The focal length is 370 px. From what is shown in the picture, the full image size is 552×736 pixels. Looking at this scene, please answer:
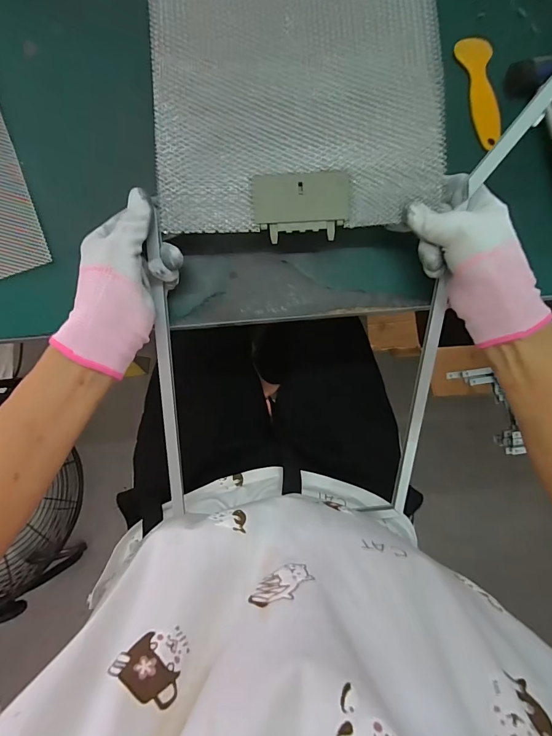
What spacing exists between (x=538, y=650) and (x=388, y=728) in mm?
123

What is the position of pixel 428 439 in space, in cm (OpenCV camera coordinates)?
(43.9, 20.7, 105.9)

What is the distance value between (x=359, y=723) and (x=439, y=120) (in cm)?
41.2

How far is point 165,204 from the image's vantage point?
320 mm

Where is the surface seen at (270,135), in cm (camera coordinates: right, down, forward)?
(-0.5, -20.8, 32.9)

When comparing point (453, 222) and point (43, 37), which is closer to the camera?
point (453, 222)

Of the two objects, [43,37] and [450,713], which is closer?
[450,713]

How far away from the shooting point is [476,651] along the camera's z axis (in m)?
0.203

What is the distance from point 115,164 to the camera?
40.4 cm

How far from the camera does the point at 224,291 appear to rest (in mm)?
365

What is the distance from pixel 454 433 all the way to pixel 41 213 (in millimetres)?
1010

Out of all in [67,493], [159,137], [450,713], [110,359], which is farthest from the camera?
[67,493]

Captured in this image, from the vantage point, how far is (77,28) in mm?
375

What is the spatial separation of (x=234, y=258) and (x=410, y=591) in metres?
0.311

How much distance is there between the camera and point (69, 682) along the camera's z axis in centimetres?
17.0

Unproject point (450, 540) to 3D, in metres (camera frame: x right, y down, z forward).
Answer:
(0.485, 0.480, 1.023)

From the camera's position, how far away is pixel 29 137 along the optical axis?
0.364 m

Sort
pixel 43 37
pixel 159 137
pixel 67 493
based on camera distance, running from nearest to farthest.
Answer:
1. pixel 159 137
2. pixel 43 37
3. pixel 67 493

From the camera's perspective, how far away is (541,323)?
0.922 feet

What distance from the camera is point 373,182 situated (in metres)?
0.328

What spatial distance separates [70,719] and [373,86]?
468mm

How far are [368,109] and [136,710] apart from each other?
0.442m

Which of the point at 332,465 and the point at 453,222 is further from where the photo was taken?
the point at 332,465
